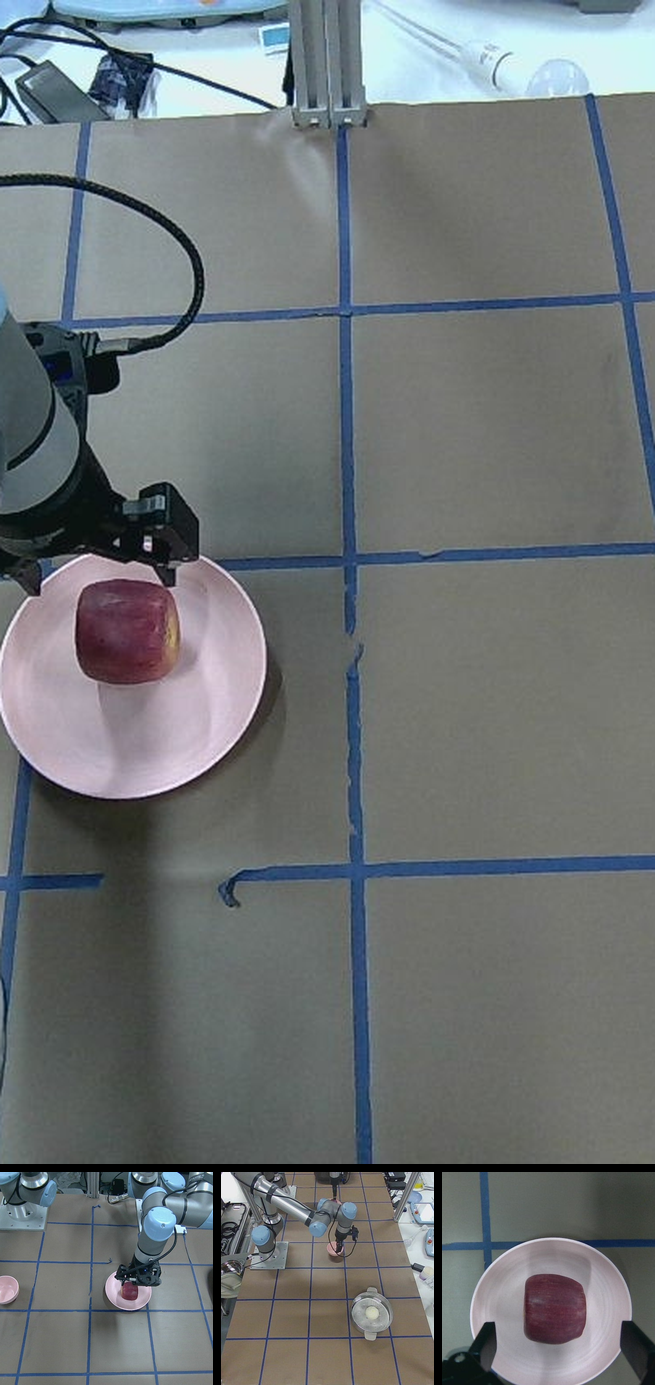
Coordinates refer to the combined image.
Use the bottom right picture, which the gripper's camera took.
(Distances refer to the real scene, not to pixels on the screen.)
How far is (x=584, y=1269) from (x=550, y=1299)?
0.08 m

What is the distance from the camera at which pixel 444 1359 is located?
0.28m

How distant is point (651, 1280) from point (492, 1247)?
8.37 inches

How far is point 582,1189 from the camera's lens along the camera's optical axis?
252mm

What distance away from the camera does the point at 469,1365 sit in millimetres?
93

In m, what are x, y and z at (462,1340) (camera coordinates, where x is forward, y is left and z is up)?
(0.279, 0.117, -0.085)

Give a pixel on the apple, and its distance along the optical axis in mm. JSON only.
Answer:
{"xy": [554, 1307], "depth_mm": 196}

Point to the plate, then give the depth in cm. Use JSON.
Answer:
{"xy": [504, 1287], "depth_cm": 25.9}

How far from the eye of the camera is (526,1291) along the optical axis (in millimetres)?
208

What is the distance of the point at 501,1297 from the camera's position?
262 mm

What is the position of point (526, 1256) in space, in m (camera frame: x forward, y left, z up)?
(0.247, 0.027, 0.026)

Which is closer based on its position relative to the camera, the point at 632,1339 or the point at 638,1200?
the point at 632,1339

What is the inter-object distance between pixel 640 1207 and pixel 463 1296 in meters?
0.25

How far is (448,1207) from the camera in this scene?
0.24 meters

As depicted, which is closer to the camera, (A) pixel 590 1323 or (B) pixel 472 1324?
(B) pixel 472 1324

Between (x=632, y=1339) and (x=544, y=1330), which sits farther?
(x=544, y=1330)

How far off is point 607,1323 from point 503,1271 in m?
0.15

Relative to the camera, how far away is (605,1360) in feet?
0.90

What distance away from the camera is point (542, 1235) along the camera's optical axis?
0.26 metres
